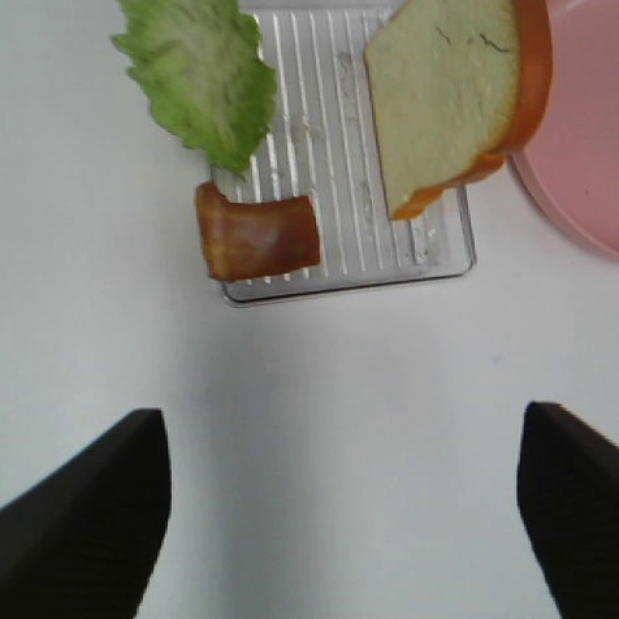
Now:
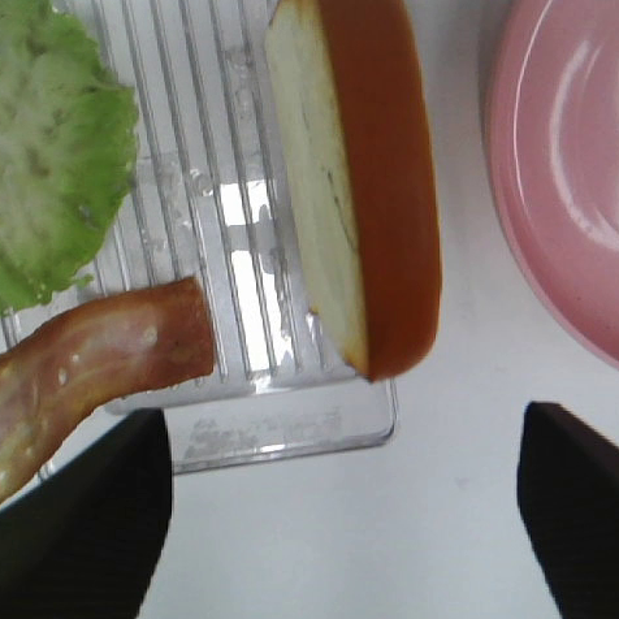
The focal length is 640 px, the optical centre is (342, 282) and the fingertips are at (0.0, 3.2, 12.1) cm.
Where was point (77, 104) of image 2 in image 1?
[248, 68]
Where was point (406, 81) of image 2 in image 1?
out of view
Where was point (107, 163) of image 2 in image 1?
[259, 111]
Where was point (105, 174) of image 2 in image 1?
[257, 118]
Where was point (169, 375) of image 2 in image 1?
[287, 265]
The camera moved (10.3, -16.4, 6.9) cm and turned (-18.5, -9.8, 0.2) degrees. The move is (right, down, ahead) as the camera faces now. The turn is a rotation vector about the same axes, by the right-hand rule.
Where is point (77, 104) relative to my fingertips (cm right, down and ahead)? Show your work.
In image 1: (248, 68)
Lens distortion: small
Without the rotation = (248, 68) rotated by (18.5, 9.8, -0.2) degrees = (351, -196)
Shift in y = -196 - 104 = -300 px
Pixels from centre = -196 - 282 = -478 px
Depth = (focal length * move down - pixels from centre * move ahead) / shift = (640 * (-16.4) - (-478) * 6.9) / (-300) = (-10496 - (-3298.2)) / (-300) = -7197.8 / (-300) = 24.0 cm
Right of the camera ≈ -9.8 cm
Down from the camera ≈ -6.6 cm
From the fingertips = (right, down, depth) - fingertips = (-9.8, -6.6, 24.0) - (0.0, 3.2, 12.1) = (-9.8, -9.8, 11.9) cm
Would closing now pinch that exact spot? no
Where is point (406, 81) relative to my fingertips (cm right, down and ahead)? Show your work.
In image 1: out of view, so can't triangulate
Depth by eye ≈ 12.7 cm
Right of the camera = (x - centre x) * depth / focal length = (406 - 342) * 12.7 / 640 = 1.3 cm
Down from the camera = (y - centre y) * depth / focal length = (81 - 282) * 12.7 / 640 = -4.0 cm
From the fingertips = (right, down, depth) - fingertips = (1.3, -4.0, 12.7) - (0.0, 3.2, 12.1) = (1.3, -7.2, 0.6) cm
Would closing now pinch that exact spot? no
